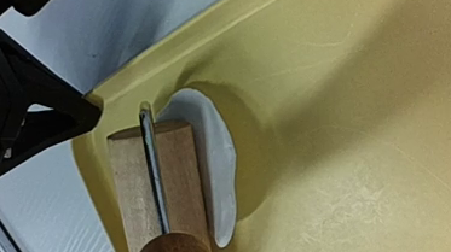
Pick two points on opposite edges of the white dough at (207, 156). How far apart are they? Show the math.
Physical span ≈ 6.6 cm
Endpoints: (176, 91), (236, 216)
Span in pixels = sqrt((236 - 176)^2 + (216 - 91)^2) = 139 px
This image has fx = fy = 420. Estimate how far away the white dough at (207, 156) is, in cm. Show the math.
Depth = focal length * physical span / span in pixels = 420 * 6.6 / 139 = 19.9 cm
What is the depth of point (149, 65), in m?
0.217
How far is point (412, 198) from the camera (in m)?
0.153
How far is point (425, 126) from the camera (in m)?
0.146
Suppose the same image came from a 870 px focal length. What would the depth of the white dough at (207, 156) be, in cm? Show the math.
Depth = focal length * physical span / span in pixels = 870 * 6.6 / 139 = 41.3 cm
